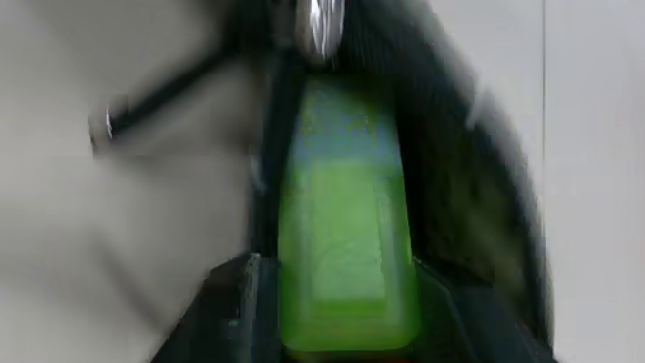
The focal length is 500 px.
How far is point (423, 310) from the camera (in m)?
0.087
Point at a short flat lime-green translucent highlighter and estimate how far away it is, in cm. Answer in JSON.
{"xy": [342, 229], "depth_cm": 9.1}
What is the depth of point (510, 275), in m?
0.098
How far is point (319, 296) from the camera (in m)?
0.086
